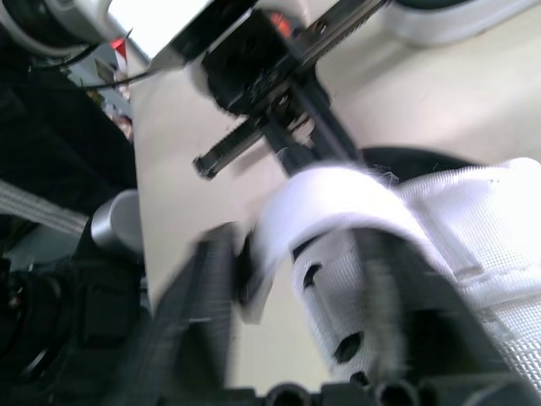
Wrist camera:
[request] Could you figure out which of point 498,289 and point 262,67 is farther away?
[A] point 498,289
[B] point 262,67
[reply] B
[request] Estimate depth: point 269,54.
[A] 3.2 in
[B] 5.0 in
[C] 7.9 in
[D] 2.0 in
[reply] B
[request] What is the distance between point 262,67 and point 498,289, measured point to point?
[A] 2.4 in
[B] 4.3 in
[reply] B
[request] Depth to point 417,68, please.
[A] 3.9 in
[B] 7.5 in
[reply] B
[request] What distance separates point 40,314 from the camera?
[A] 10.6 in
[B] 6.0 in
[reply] A
